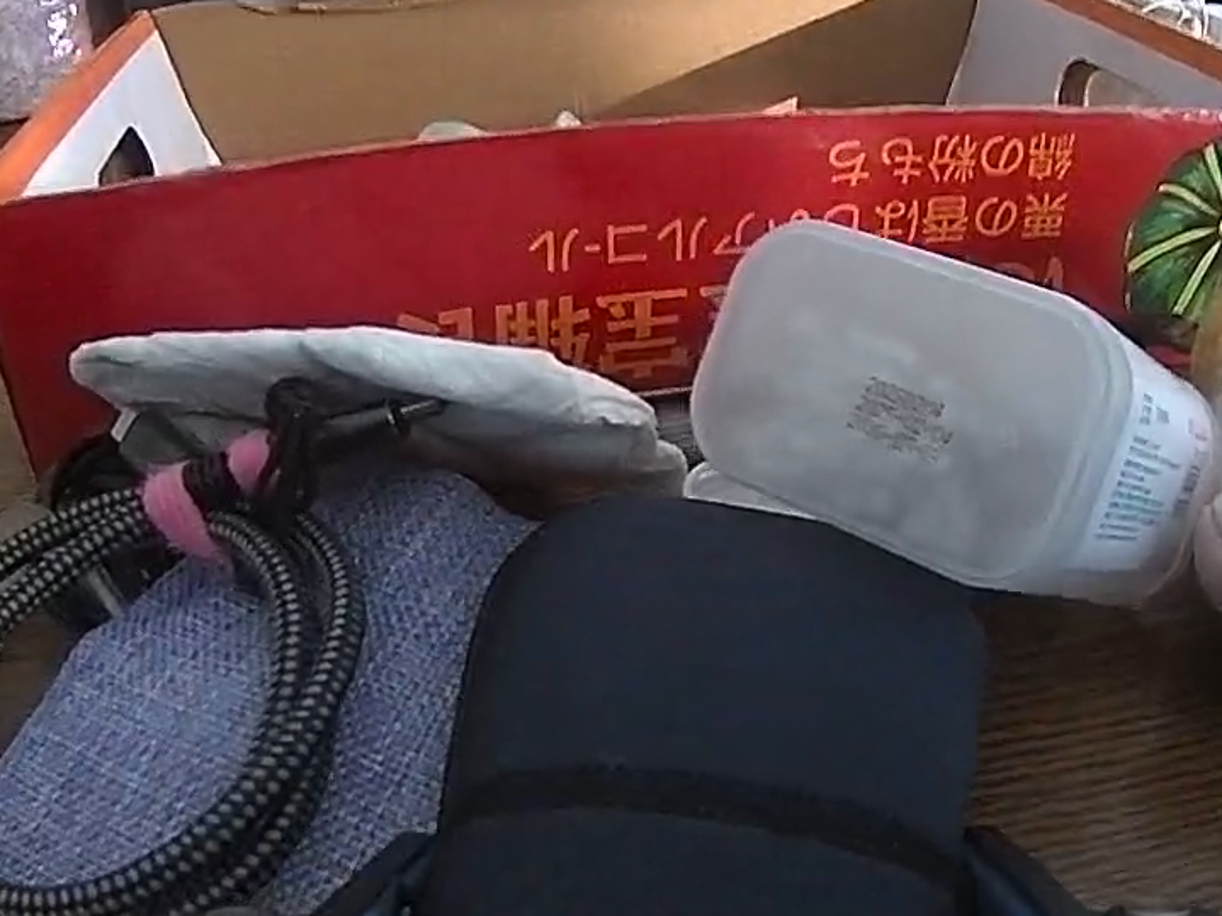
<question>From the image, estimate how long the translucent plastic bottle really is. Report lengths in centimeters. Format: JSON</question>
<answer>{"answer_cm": 8}</answer>
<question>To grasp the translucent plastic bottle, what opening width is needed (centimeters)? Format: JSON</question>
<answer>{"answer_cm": 4}</answer>
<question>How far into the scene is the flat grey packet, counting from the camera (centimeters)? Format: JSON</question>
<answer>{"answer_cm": 19}</answer>
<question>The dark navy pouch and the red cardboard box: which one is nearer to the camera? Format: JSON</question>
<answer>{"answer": "dark navy pouch"}</answer>
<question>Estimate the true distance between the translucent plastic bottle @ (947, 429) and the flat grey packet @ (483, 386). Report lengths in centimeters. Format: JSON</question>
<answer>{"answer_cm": 7}</answer>
